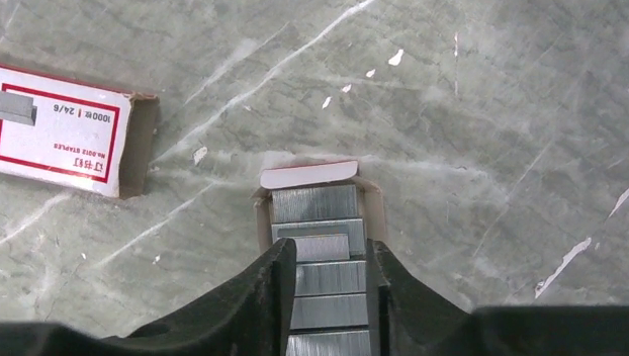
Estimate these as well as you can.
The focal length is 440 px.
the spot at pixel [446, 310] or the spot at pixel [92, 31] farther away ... the spot at pixel [92, 31]
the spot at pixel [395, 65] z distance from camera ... 6.4 inches
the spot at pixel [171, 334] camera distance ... 2.8 inches
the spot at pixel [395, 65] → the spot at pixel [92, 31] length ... 4.5 inches
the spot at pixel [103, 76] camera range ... 6.8 inches
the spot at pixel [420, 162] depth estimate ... 6.5 inches
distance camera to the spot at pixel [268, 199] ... 6.7 inches
